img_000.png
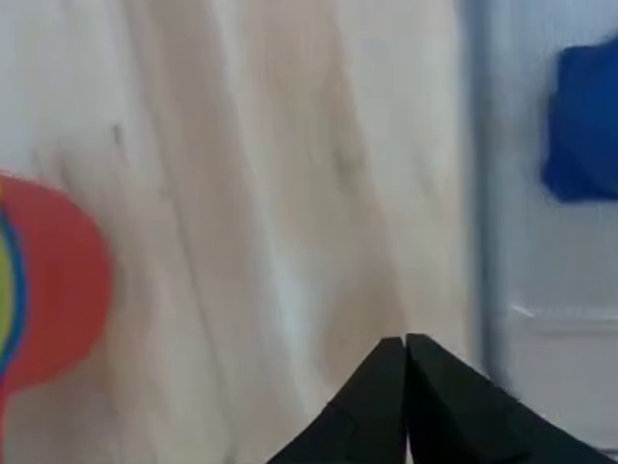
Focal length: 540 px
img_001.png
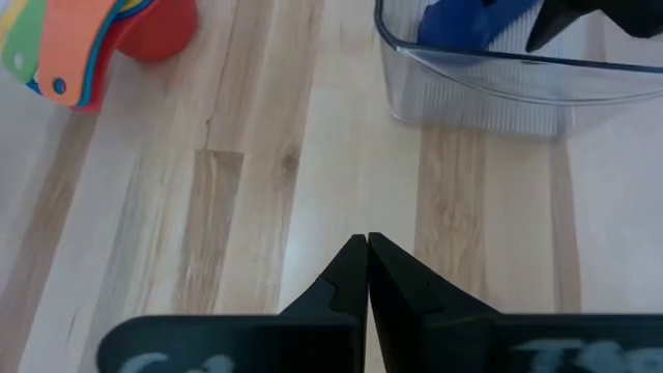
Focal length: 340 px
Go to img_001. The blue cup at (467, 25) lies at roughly 25.3 centimetres from the camera.
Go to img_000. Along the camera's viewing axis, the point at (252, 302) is 20.8 centimetres out.
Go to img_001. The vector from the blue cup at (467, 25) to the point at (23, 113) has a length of 37.4 centimetres.
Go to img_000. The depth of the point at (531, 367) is 18.3 centimetres.
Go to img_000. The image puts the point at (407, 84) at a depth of 19.9 centimetres.
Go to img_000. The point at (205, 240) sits 21.4 centimetres from the camera.
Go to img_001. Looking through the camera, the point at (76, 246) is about 25.0 centimetres away.
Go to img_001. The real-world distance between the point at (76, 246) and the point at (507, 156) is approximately 32.5 centimetres.
